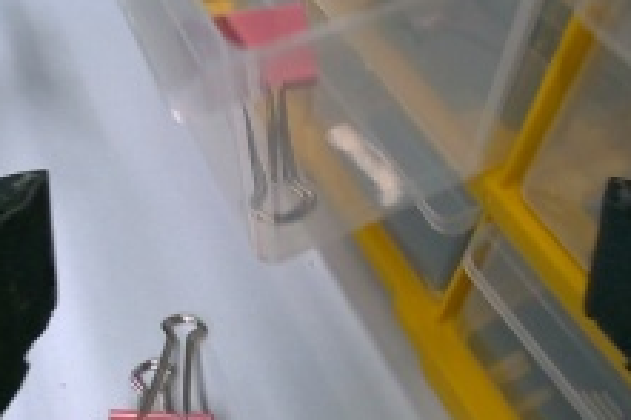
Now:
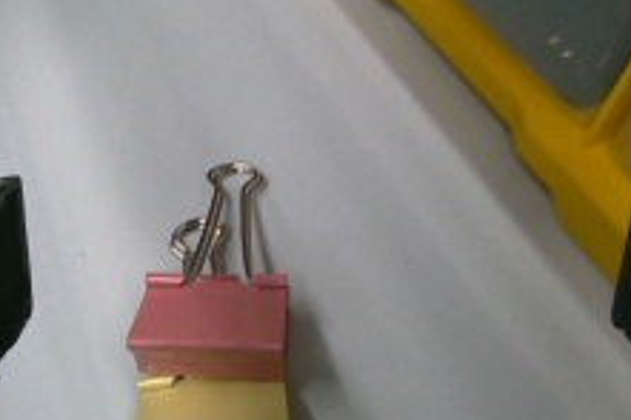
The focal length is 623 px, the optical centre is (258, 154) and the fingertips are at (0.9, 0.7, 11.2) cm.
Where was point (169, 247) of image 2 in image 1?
[130, 384]
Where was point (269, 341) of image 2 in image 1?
out of view
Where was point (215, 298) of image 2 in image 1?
out of view
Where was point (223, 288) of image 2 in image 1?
out of view
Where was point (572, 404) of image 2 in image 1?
out of view
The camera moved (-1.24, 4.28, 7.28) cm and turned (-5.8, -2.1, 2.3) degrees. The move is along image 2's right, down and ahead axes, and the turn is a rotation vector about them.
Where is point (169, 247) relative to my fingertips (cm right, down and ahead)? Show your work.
Same point in image 1: (130, 384)
Lens distortion: small
With the camera's turn undone = (130, 384) rotated by (5.8, 2.1, -2.3) degrees = (165, 318)
Shift in y = 318 - 247 = 71 px
Pixels from centre = 318 - 154 = 164 px
Depth = (focal length · move down - pixels from centre · move ahead) / shift = (623 · 4.28 - 164 · 7.28) / 71 = (2666.44 - 1193.92) / 71 = 1472.52 / 71 = 20.7 cm
Right of the camera = (x - centre x) · depth / focal length = (169 - 258) · 20.7 / 623 = -3.0 cm
Down from the camera = (y - centre y) · depth / focal length = (247 - 154) · 20.7 / 623 = 3.1 cm
From the fingertips = (right, down, depth) - fingertips = (-3.0, 3.1, 20.7) - (0.9, 0.7, 11.2) = (-3.9, 2.4, 9.5) cm
Between the fingers? no
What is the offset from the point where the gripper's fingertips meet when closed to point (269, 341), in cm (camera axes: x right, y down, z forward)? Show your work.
Same point in image 1: out of view, so can't triangulate
Estimated depth ≈ 16.0 cm
Right of the camera = (x - centre x) · depth / focal length = (269 - 258) · 16.0 / 623 = 0.3 cm
Down from the camera = (y - centre y) · depth / focal length = (341 - 154) · 16.0 / 623 = 4.8 cm
From the fingertips = (right, down, depth) - fingertips = (0.3, 4.8, 16.0) - (0.9, 0.7, 11.2) = (-0.6, 4.1, 4.8) cm
Between the fingers? no
